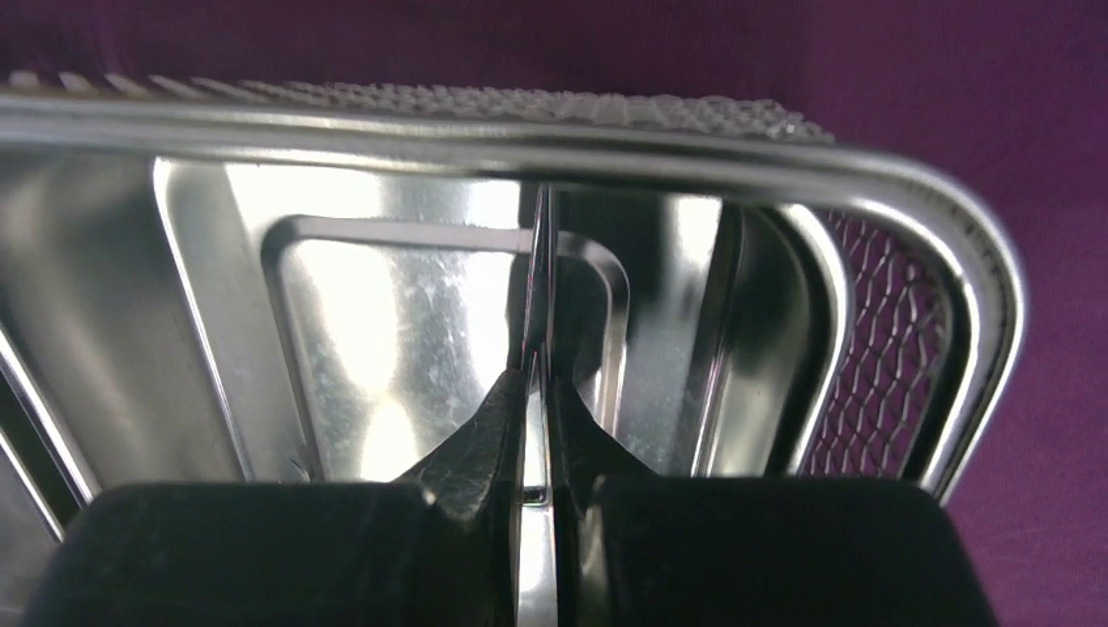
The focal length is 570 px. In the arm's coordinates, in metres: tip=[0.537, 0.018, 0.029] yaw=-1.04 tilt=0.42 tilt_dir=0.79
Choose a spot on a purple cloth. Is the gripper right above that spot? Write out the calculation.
Purple cloth: pixel (959, 84)
Going straight down, the gripper lands at: (538, 375)
Offset right in the picture ≈ 0.086 m
Offset up in the picture ≈ 0.076 m
Picture right, in the arm's axes = (cos(yaw), sin(yaw)) = (cos(-1.04), sin(-1.04)) = (0.506, -0.862)
Picture up, in the arm's axes = (-sin(yaw), cos(yaw)) = (0.862, 0.506)
Move = offset right * picture right + offset up * picture up = 0.086 * (0.506, -0.862) + 0.076 * (0.862, 0.506) = (0.109, -0.036) m
Goal = tip + move = (0.537, 0.018) + (0.109, -0.036) = (0.646, -0.018) m
Length of the move = sqrt(0.109^2 + (-0.036)^2) = 0.115 m
Lined up (within 0.02 m)? 0.115 >= 0.02, so no
